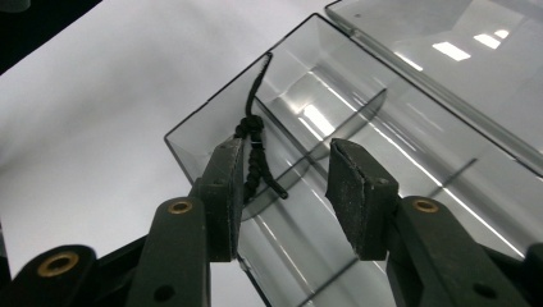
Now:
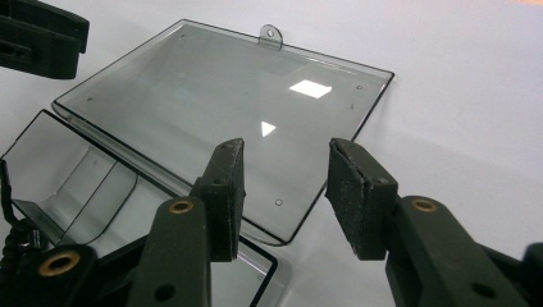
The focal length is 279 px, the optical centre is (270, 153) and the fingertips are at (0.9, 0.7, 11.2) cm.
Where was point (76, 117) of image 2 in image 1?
[353, 29]
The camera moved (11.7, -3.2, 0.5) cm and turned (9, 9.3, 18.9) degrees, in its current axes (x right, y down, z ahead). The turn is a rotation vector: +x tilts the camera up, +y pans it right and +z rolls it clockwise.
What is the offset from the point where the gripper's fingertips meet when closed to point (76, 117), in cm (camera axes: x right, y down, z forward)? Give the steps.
Same point in image 1: (353, 29)
Lens distortion: small
With the camera's turn undone = (353, 29) rotated by (-9, -9.3, -18.9) degrees = (269, 69)
Shift in x = 269 - 76 = 193 px
Pixels from centre = 269 - 270 = -1 px
Depth = (focal length × move right - pixels from centre × move ahead) / shift = (279 × 11.7 - (-1) × 0.5) / 193 = (3264.3 - (-0.5)) / 193 = 3264.8 / 193 = 16.9 cm
Right of the camera = (x - centre x) × depth / focal length = (76 - 270) × 16.9 / 279 = -11.8 cm
Down from the camera = (y - centre y) × depth / focal length = (117 - 153) × 16.9 / 279 = -2.2 cm
Offset = (right, down, depth) - fingertips = (-11.8, -2.2, 16.9) - (0.9, 0.7, 11.2) = (-12.7, -2.9, 5.7) cm
If I closed now, would that point be between the fingertips? no
